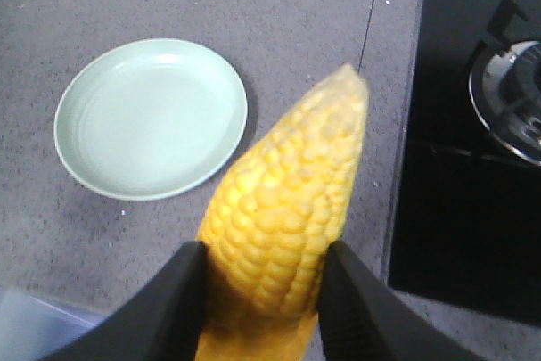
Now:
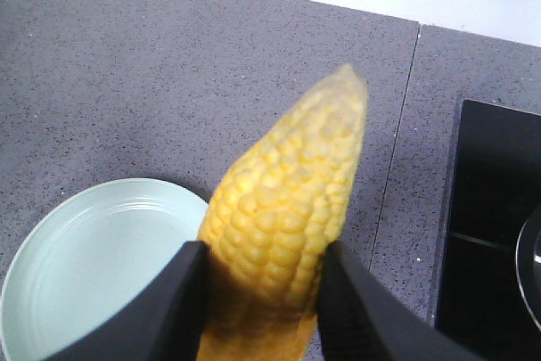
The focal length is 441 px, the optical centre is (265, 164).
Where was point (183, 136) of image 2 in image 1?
[192, 16]
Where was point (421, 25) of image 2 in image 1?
out of view
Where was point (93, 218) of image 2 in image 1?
[123, 73]
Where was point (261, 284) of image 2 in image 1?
moved
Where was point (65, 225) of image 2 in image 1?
[101, 77]
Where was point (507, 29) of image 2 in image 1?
out of view
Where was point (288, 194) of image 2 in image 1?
moved
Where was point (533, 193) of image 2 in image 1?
[483, 42]
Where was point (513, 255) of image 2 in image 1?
[468, 84]
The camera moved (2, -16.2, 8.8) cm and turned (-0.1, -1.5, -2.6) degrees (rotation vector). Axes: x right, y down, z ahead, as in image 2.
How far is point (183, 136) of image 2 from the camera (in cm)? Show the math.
Match in image 1: (192, 16)
Lens distortion: small
Without the rotation = (192, 16) rotated by (0.1, 1.5, 2.6) degrees = (211, 13)
Disparity in y = 13 - 136 = -123 px
Pixels from centre = 13 - 164 = -151 px
Depth = (focal length * move down - pixels from centre * move ahead) / disparity = (441 * (-16.2) - (-151) * 8.8) / (-123) = (-7144.2 - (-1328.8)) / (-123) = -5815.4 / (-123) = 47.3 cm
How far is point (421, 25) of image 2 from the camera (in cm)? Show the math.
Match in image 1: out of view, so can't triangulate
Estimated depth ≈ 54.3 cm
